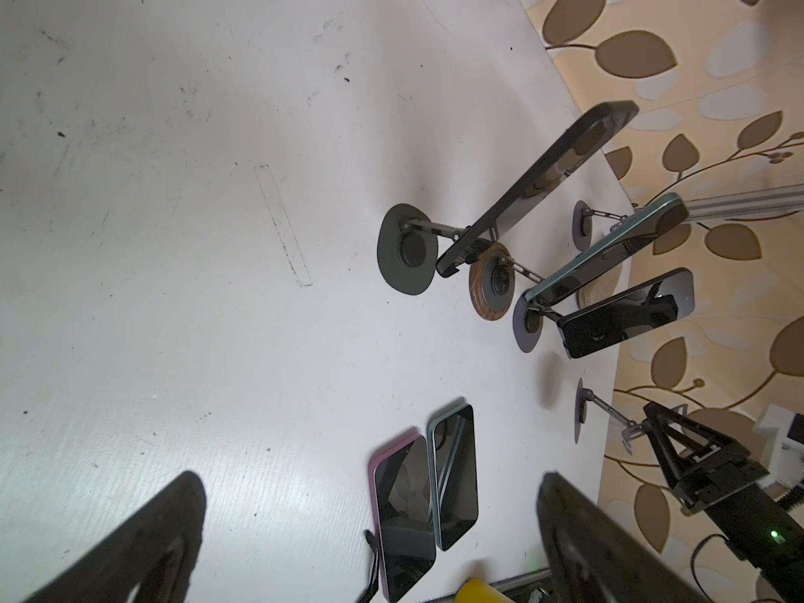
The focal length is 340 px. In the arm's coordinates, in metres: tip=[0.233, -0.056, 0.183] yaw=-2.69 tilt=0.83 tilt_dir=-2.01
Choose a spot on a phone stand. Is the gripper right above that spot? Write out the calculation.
Phone stand: pixel (408, 260)
Going straight down, the gripper lands at: (209, 384)
Offset right in the image ≈ 0.176 m
Offset up in the image ≈ 0.089 m
Image right, in the arm's axes = (cos(yaw), sin(yaw)) = (cos(-2.69), sin(-2.69)) = (-0.900, -0.436)
Image up, in the arm's axes = (-sin(yaw), cos(yaw)) = (0.436, -0.900)
Move = offset right · image right + offset up · image up = 0.176 · (-0.900, -0.436) + 0.089 · (0.436, -0.900) = (-0.120, -0.157) m
Goal = tip + move = (0.233, -0.056) + (-0.120, -0.157) = (0.113, -0.213) m
Distance to move = √((-0.120)² + (-0.157)²) = 0.198 m
Lined up (within 0.02 m)? 0.198 ≥ 0.02, so no
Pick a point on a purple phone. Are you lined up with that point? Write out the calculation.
Purple phone: pixel (398, 466)
Going straight down, the gripper lands at: (209, 384)
Offset right in the image ≈ 0.167 m
Offset up in the image ≈ -0.095 m
Image right, in the arm's axes = (cos(yaw), sin(yaw)) = (cos(-2.69), sin(-2.69)) = (-0.900, -0.436)
Image up, in the arm's axes = (-sin(yaw), cos(yaw)) = (0.436, -0.900)
Move = offset right · image right + offset up · image up = 0.167 · (-0.900, -0.436) + (-0.095) · (0.436, -0.900) = (-0.192, 0.013) m
Goal = tip + move = (0.233, -0.056) + (-0.192, 0.013) = (0.041, -0.043) m
Distance to move = √((-0.192)² + 0.013²) = 0.192 m
Lined up (within 0.02 m)? 0.192 ≥ 0.02, so no
